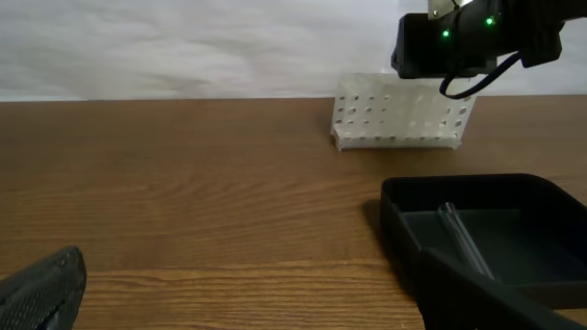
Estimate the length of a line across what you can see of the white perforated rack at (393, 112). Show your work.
True size ≈ 18.7 cm
Opposite edges: (333, 111), (470, 111)
Size in pixels = 470 − 333 = 137 px
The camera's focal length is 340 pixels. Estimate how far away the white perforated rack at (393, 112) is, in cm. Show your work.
Depth = focal length × true size / size in pixels = 340 × 18.7 / 137 = 46.4 cm
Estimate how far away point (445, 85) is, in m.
0.36
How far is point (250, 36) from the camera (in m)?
0.58
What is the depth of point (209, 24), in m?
0.57
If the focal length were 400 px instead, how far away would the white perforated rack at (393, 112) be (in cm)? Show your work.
Depth = focal length × true size / size in pixels = 400 × 18.7 / 137 = 54.6 cm
